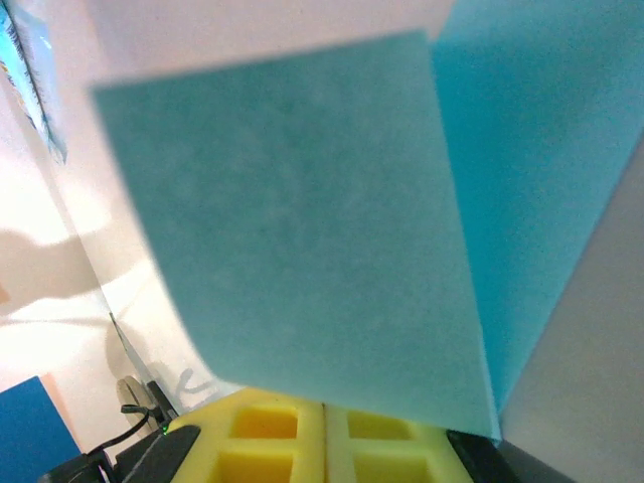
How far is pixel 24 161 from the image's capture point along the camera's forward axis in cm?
54.0

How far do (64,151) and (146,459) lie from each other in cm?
36.8

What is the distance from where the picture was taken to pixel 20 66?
307 mm

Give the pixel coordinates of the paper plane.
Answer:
(303, 222)

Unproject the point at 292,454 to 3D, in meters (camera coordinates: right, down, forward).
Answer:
(-0.004, 0.031, 0.057)

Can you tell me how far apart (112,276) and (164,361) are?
0.130m

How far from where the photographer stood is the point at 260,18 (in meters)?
0.072

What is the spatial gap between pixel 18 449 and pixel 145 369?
263mm

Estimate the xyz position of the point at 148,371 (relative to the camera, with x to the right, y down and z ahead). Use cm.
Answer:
(-23.3, 17.7, 53.4)

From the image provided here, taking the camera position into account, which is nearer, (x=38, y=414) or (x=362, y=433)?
(x=362, y=433)

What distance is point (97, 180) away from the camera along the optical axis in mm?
274

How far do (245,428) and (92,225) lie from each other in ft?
1.294

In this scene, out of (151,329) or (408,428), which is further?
(151,329)

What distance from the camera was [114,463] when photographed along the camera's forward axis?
1.408 feet

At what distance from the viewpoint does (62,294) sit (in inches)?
23.61

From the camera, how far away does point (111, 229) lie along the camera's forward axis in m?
0.307

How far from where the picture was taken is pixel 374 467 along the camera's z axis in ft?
0.188

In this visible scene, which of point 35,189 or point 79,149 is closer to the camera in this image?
point 79,149
